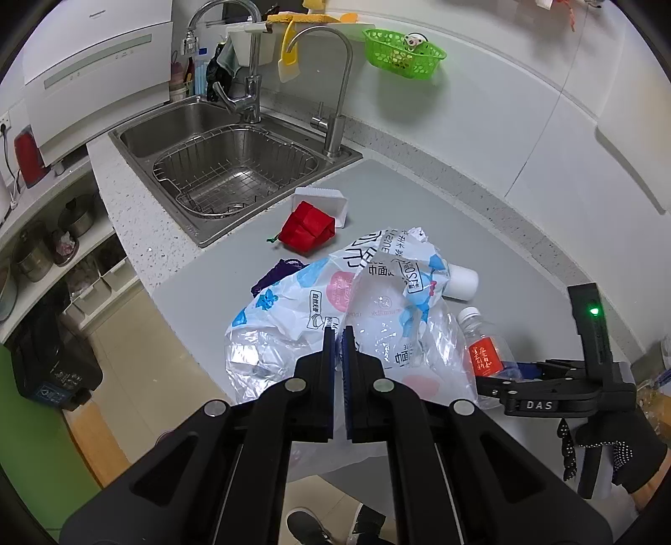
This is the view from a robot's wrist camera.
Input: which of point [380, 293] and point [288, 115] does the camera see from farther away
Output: Point [288, 115].
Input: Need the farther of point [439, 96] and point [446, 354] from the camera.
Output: Point [439, 96].
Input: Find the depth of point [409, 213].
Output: 434 mm.
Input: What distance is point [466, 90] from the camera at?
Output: 352 mm.
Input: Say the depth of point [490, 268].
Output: 389 mm.
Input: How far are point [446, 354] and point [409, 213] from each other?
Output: 333 mm.
